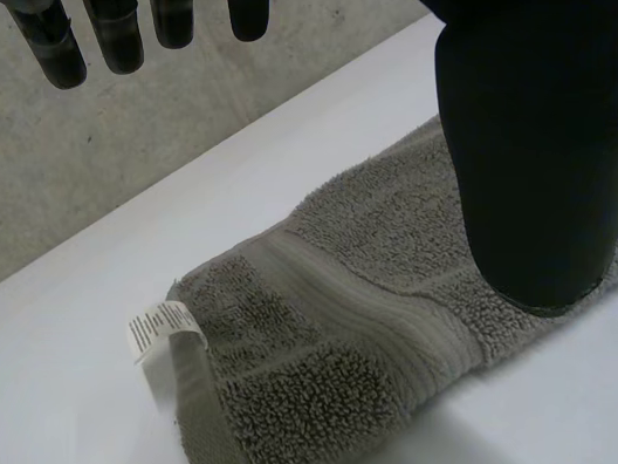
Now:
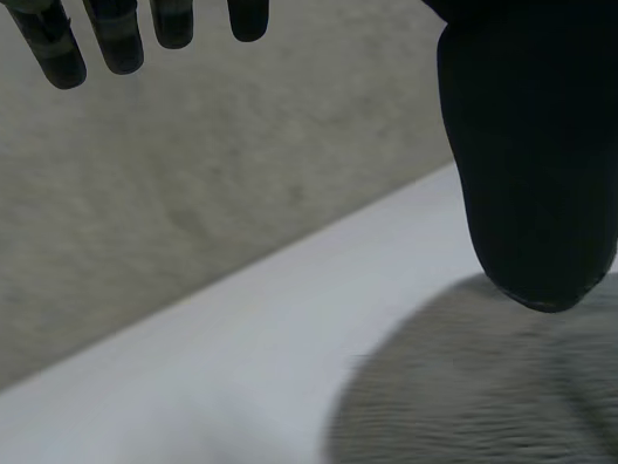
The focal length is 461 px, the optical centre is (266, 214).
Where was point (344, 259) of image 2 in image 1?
[394, 67]
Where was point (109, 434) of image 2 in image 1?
[203, 220]
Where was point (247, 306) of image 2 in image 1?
[305, 120]
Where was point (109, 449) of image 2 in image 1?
[206, 228]
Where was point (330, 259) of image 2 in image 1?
[380, 70]
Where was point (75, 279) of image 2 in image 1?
[141, 117]
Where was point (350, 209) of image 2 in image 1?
[394, 29]
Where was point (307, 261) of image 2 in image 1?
[356, 77]
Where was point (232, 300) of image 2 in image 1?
[289, 119]
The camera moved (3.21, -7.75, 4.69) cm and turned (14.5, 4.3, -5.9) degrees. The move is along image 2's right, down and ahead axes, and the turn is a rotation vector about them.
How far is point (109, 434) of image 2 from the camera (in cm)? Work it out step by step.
Same point in image 1: (203, 220)
Lens distortion: small
Without the rotation = (203, 220) rotated by (-14.5, -4.3, 5.9) degrees = (158, 332)
Parallax in y = 332 − 434 = -102 px
Pixels from centre = 332 − 214 = 118 px
Depth = (focal length × move down − pixels from centre × move ahead) ÷ parallax = (461 × (-7.75) − 118 × 4.69) ÷ (-102) = (-3572.75 − 553.42) ÷ (-102) = -4126.17 ÷ (-102) = 40.5 cm
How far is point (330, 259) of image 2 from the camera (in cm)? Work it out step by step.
Same point in image 1: (380, 70)
Lens distortion: small
Without the rotation = (380, 70) rotated by (-14.5, -4.3, 5.9) degrees = (347, 202)
Parallax in y = 202 − 259 = -57 px
Pixels from centre = 202 − 214 = -12 px
Depth = (focal length × move down − pixels from centre × move ahead) ÷ parallax = (461 × (-7.75) − (-12) × 4.69) ÷ (-57) = (-3572.75 − (-56.28)) ÷ (-57) = -3516.47 ÷ (-57) = 61.7 cm
